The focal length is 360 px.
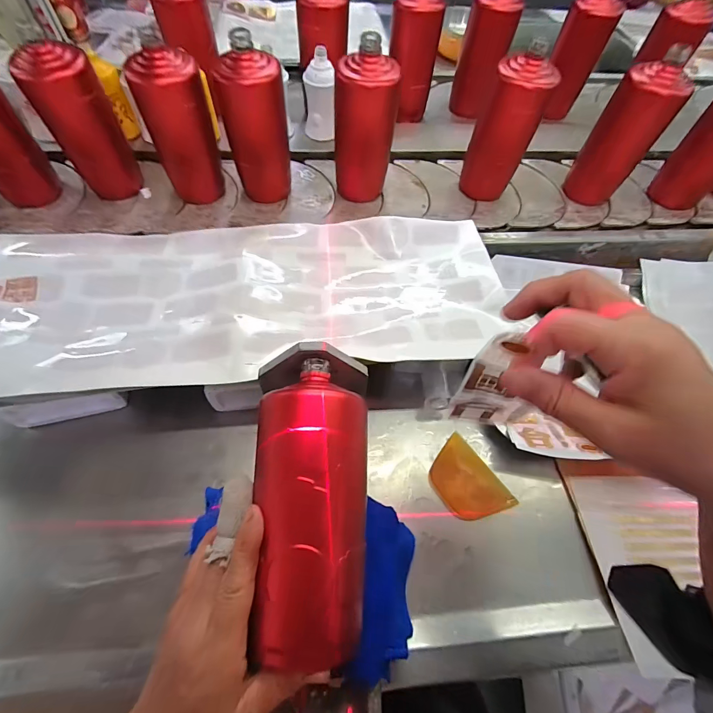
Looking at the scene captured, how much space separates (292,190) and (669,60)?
524 millimetres

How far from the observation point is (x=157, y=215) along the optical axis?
1.743 feet

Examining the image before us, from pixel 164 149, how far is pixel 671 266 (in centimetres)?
73.5

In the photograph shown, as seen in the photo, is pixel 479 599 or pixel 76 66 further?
pixel 76 66

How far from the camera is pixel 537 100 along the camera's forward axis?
0.479 metres

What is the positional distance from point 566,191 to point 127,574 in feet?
2.600

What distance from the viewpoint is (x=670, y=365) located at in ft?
0.518

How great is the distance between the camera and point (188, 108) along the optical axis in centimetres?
46.0

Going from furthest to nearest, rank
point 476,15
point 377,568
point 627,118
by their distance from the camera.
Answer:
point 476,15 > point 627,118 > point 377,568

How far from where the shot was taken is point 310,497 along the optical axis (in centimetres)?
23.6

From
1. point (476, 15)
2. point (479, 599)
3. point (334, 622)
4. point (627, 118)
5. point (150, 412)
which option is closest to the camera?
point (334, 622)

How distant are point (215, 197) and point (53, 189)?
22.9 centimetres

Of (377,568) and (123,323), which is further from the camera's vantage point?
(123,323)

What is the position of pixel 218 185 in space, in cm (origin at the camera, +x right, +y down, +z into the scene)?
(-21.1, -26.1, 55.3)

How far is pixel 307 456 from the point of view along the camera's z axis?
245mm

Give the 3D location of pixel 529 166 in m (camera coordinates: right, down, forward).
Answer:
(0.307, -0.338, 0.652)

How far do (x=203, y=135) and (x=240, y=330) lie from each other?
30.4 cm

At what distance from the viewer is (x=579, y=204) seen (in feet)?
2.002

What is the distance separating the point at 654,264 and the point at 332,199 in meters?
0.497

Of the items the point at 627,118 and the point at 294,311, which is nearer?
the point at 294,311

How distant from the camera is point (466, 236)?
48.2cm

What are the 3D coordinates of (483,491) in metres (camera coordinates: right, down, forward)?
(0.127, 0.136, 0.365)

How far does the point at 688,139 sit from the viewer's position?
57.2 cm
